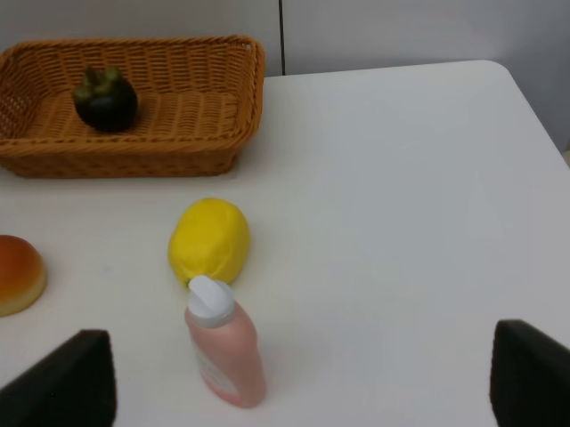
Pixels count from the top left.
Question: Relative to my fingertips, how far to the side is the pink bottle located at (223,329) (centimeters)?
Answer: Close to 3.6 cm to the left.

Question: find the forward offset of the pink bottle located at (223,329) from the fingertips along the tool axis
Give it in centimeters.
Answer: Estimated 18.0 cm.

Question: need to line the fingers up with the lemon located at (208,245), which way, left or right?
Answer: It's left for the lemon located at (208,245).

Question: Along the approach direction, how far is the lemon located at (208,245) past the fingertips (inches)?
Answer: Estimated 11.6 in.

